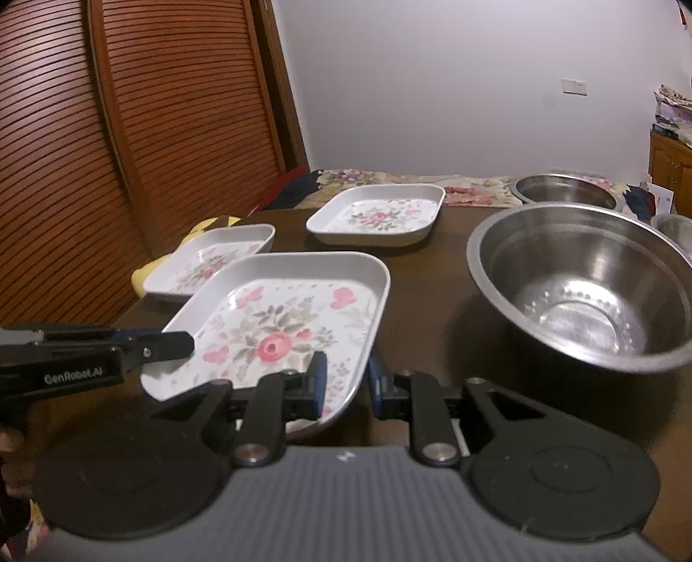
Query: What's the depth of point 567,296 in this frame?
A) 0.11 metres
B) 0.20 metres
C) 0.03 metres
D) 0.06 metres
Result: B
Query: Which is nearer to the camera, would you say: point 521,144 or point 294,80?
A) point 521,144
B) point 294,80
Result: A
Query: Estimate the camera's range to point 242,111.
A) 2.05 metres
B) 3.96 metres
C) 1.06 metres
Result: C
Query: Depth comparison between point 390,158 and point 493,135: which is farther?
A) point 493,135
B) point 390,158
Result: B
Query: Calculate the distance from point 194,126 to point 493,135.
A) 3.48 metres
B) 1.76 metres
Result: B
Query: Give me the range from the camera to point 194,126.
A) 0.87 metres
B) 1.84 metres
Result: A
